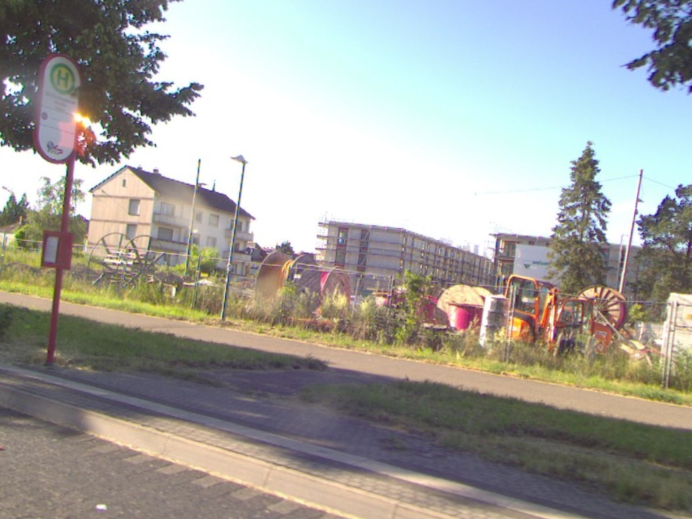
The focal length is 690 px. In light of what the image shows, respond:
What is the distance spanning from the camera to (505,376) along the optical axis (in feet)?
49.2

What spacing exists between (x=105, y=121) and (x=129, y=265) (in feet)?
57.0

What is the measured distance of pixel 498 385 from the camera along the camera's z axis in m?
13.5

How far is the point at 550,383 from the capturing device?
14.5 metres

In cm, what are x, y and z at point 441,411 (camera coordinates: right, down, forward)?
(121, 185, 864)

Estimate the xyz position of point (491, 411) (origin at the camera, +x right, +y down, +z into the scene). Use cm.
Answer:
(200, 203, 946)

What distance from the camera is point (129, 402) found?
673 centimetres

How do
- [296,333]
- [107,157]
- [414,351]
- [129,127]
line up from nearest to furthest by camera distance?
[129,127] → [107,157] → [414,351] → [296,333]

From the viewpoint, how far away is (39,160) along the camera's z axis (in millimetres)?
7830

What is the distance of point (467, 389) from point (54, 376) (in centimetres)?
741

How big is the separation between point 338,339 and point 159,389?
11.3 m

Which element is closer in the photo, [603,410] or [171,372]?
[171,372]

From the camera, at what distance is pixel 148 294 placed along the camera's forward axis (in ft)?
78.3

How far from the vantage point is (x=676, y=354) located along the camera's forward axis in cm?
1486

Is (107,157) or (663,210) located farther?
(663,210)

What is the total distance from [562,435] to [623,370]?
317 inches

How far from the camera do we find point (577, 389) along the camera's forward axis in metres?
14.1

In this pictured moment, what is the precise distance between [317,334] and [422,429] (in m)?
12.7

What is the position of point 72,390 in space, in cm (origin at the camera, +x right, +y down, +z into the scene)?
(-276, 127, 696)

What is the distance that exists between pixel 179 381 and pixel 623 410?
7.82m

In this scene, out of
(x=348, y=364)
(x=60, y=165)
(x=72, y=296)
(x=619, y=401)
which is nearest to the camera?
(x=60, y=165)

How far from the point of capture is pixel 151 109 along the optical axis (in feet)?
30.4

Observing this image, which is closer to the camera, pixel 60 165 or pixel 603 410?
pixel 60 165
